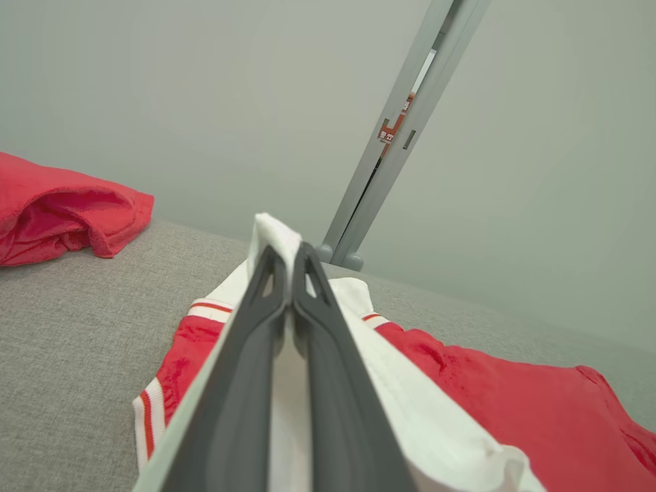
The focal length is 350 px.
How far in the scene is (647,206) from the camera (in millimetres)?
752

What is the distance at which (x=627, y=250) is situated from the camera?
0.805 meters

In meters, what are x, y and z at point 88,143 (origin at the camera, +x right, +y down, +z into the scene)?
(-0.411, -0.177, 0.537)

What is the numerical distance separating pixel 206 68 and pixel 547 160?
2.009 feet

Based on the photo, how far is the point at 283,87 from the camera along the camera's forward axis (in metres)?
0.541

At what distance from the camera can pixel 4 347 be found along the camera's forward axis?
6.36 inches

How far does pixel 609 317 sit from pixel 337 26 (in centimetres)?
90.7

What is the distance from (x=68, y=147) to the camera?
53.5cm

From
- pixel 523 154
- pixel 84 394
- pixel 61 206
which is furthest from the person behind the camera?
pixel 523 154

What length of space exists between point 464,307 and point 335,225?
311mm

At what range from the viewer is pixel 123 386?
0.175m

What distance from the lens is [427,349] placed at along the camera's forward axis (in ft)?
0.889

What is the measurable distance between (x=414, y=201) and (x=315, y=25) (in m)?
0.351

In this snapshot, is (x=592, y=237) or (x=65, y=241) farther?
(x=592, y=237)

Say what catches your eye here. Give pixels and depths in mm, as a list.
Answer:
- grey post [392,132]: 608 mm

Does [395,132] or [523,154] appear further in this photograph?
[523,154]

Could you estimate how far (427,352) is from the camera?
271 mm

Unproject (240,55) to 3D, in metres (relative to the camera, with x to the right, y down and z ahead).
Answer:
(-0.134, -0.294, 0.509)
